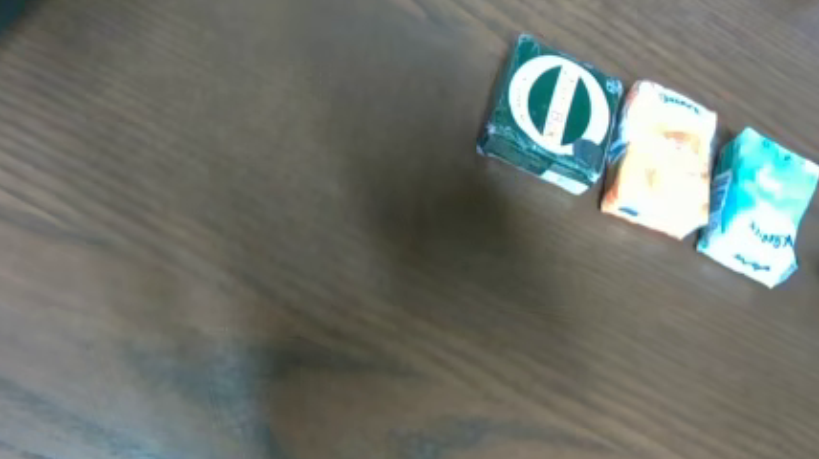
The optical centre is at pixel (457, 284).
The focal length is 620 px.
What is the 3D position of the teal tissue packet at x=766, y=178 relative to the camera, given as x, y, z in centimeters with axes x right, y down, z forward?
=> (16.5, -5.7, 33.2)
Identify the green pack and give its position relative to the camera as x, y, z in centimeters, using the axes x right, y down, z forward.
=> (4.6, -7.8, 30.9)
